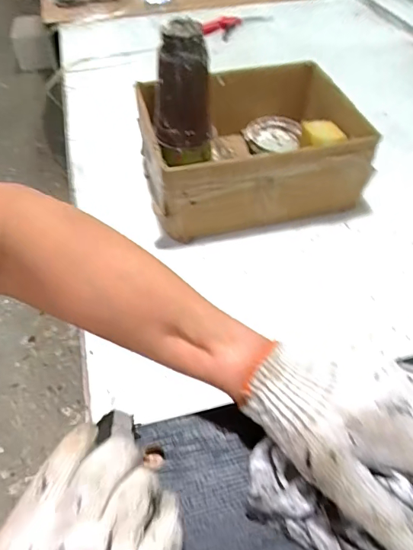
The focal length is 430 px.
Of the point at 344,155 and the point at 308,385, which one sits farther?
the point at 344,155

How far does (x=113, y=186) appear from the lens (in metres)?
1.285

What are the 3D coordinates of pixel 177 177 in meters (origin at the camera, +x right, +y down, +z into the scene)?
(-0.037, -0.126, 0.562)

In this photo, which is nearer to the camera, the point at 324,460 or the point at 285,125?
the point at 324,460

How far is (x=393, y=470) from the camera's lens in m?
0.236

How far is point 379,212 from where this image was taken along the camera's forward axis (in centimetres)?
68.1

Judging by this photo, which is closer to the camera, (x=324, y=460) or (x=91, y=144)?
(x=324, y=460)

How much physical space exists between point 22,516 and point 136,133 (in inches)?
44.77

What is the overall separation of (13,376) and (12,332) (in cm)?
16.8

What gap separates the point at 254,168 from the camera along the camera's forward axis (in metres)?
0.566

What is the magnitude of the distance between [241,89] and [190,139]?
17.9cm

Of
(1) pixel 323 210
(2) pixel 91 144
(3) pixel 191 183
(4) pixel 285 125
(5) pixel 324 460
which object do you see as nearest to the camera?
(5) pixel 324 460

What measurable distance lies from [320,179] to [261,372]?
0.409m

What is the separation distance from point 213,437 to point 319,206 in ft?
1.501

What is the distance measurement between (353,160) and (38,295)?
48.2cm

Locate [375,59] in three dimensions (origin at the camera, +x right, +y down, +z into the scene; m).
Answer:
(0.397, -0.509, 1.021)

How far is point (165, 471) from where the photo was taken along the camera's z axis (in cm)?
27.6

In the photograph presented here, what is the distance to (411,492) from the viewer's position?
228 millimetres

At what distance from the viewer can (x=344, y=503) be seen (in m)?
0.232

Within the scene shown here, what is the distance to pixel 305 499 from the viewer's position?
25.2cm

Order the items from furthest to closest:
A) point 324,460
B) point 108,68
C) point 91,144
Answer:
point 91,144, point 108,68, point 324,460

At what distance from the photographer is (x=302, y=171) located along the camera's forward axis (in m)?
0.589

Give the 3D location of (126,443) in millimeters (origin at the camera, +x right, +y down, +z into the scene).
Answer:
(-43, 91, 234)
